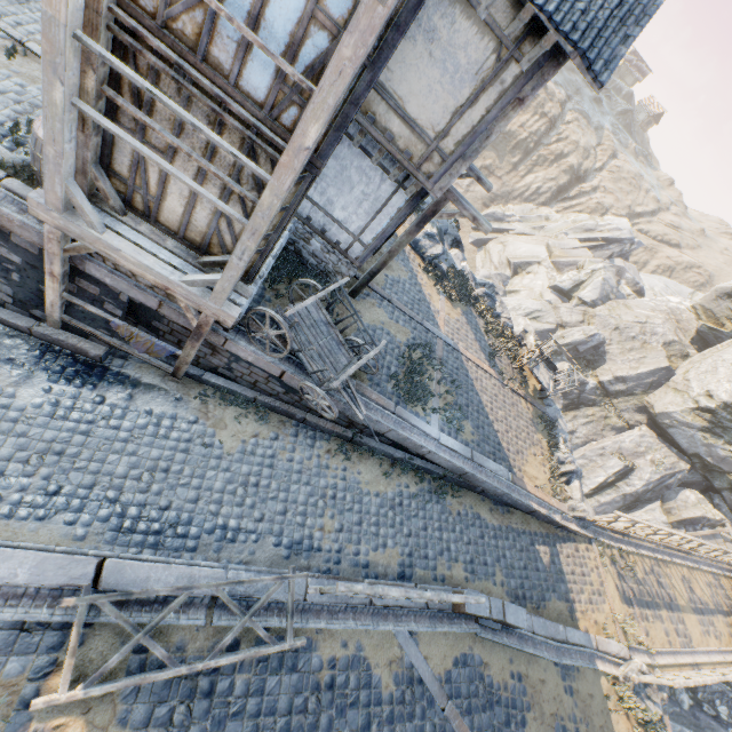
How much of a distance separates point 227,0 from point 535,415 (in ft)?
47.9

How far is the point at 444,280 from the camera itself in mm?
14336

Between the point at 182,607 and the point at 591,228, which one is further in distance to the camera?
the point at 591,228

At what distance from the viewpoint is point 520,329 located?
651 inches

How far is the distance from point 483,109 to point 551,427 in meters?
11.8

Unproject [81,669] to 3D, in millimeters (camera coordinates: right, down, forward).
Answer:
(-3528, 3769, 4543)

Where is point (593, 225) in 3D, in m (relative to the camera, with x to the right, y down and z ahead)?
(25.01, -15.43, 40.31)

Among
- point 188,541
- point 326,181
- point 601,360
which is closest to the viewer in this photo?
point 188,541

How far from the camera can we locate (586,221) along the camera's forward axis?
1622 inches

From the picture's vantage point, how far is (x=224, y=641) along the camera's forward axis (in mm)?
5395

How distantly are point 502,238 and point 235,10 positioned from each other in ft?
136

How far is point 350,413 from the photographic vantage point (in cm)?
926

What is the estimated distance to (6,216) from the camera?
6.42m

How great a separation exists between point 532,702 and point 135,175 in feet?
44.1

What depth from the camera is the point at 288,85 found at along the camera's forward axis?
487cm

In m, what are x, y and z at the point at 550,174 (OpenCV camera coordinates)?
(24.05, -24.95, 47.66)

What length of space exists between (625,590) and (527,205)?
44.8 metres

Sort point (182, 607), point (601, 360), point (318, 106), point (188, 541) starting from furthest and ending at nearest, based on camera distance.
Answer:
1. point (601, 360)
2. point (188, 541)
3. point (182, 607)
4. point (318, 106)

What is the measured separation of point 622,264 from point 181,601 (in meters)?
45.0

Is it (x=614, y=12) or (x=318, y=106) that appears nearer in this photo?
(x=318, y=106)

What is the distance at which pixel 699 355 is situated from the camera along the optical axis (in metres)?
29.2

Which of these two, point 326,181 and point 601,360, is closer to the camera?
point 326,181

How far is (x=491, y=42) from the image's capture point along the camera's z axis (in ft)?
19.4
